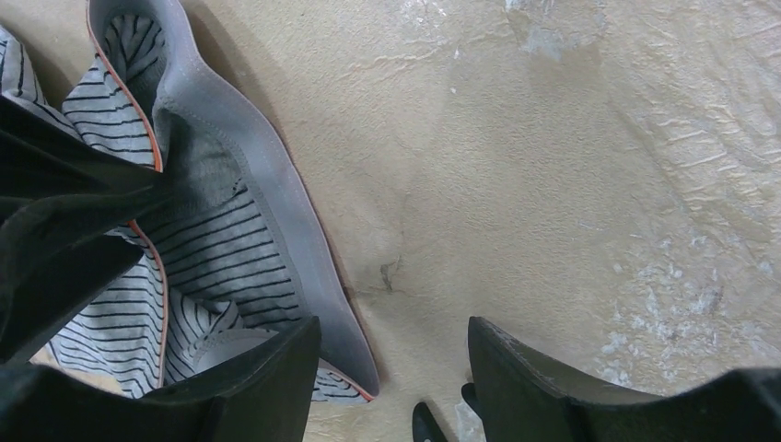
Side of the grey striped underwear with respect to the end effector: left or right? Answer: Left
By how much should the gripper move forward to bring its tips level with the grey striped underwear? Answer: 3.8 cm
